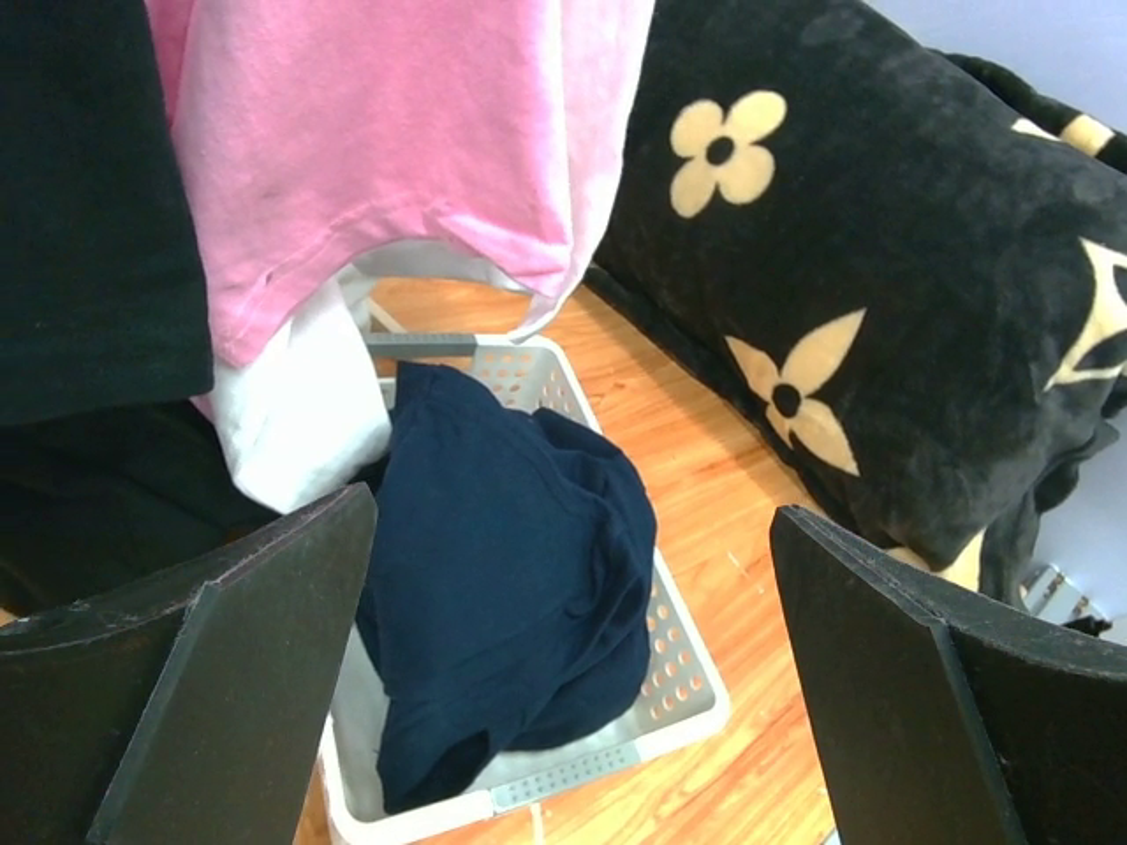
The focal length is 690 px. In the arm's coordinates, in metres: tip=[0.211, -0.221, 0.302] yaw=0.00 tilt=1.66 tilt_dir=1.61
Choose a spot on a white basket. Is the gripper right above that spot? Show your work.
White basket: pixel (682, 705)
Spot straight below the gripper: below the picture
Offset right in the picture ~ 0.154 m
Offset up in the picture ~ 0.080 m
Picture right, in the arm's axes = (cos(yaw), sin(yaw)) = (cos(0.00), sin(0.00)) = (1.000, 0.000)
Picture up, in the arm's axes = (-sin(yaw), cos(yaw)) = (0.000, 1.000)
Move = offset right * picture right + offset up * picture up = 0.154 * (1.000, 0.000) + 0.080 * (0.000, 1.000) = (0.154, 0.080) m
Target = tip + move = (0.211, -0.221) + (0.154, 0.080) = (0.365, -0.141) m
Distance to move = sqrt(0.154**2 + 0.080**2) = 0.174 m
Lined up (within 0.02 m)? 0.174 >= 0.02, so no
